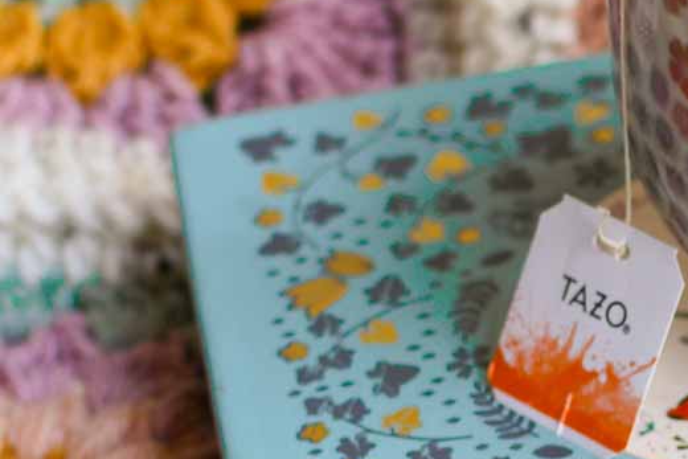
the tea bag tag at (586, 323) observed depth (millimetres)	507
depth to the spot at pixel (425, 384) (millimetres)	521
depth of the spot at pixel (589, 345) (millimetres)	506
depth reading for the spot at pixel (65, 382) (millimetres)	573
